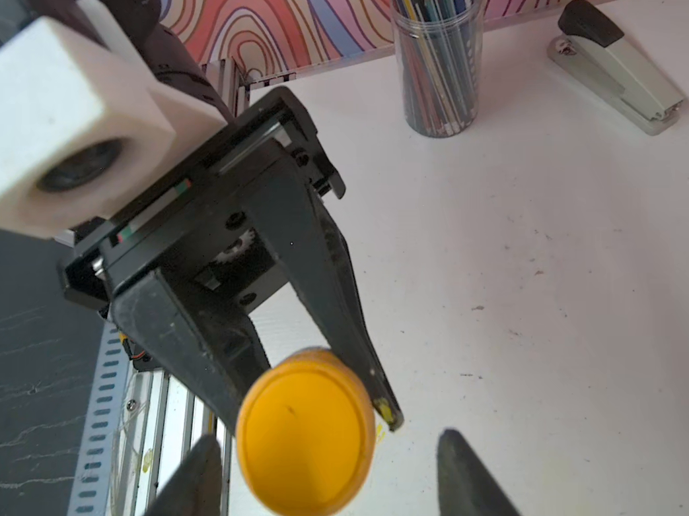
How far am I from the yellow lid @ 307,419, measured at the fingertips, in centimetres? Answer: 1.3 centimetres.
